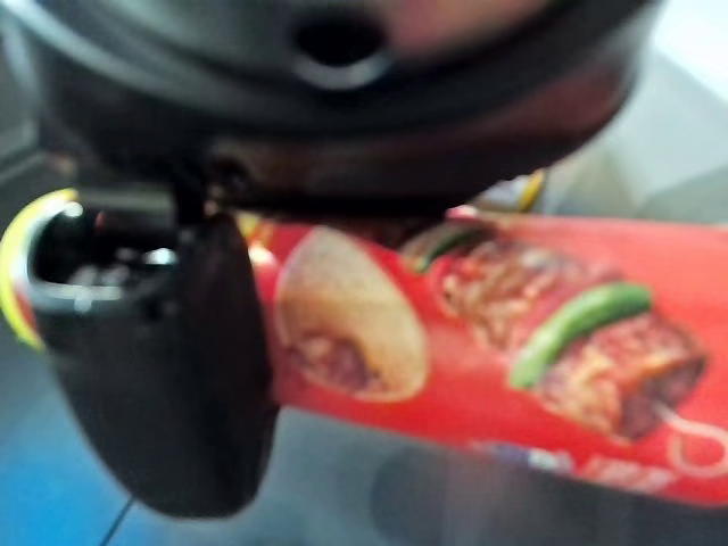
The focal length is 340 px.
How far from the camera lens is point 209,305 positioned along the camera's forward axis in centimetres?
6.1

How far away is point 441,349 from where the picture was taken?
3.18 inches

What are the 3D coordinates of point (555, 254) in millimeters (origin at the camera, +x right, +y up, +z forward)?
(42, 7, 75)

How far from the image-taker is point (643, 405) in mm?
72

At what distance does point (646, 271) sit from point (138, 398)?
0.105 metres

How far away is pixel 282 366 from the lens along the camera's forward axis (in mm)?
91

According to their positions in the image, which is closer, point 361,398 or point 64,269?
point 64,269

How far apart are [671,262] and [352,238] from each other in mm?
69

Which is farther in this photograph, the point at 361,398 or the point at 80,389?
the point at 361,398

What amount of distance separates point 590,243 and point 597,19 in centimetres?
4.6

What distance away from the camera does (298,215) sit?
8.1cm

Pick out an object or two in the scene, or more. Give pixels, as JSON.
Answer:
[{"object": "red can", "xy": [512, 364]}]

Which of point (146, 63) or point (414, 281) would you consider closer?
point (146, 63)

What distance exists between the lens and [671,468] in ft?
0.246

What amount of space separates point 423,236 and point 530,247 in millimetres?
24

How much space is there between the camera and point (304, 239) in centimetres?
8.4

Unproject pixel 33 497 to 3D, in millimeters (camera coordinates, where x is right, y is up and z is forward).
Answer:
(-205, -132, 208)

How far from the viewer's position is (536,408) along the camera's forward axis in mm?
77
